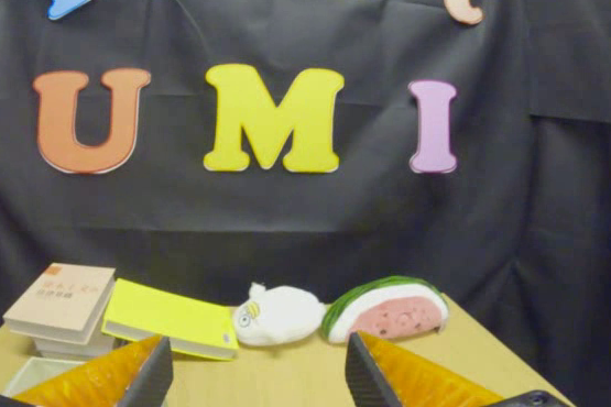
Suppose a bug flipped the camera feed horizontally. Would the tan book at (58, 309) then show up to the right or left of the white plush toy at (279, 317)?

Right

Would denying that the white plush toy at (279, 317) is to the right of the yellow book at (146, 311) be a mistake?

Yes

